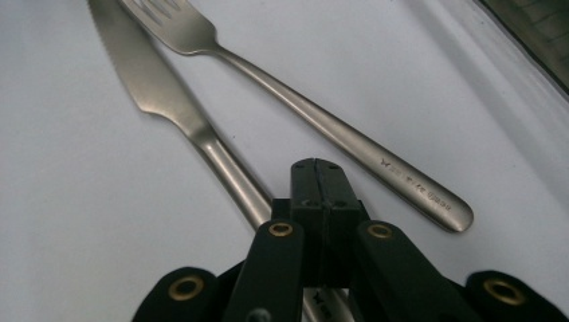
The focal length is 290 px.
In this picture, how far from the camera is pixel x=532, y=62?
around 4.9 in

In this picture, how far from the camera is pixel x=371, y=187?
around 4.4 in

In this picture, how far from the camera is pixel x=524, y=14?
around 4.7 in

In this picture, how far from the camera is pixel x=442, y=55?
around 5.1 in

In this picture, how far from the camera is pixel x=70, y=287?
around 4.2 in

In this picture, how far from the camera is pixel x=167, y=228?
around 4.4 in

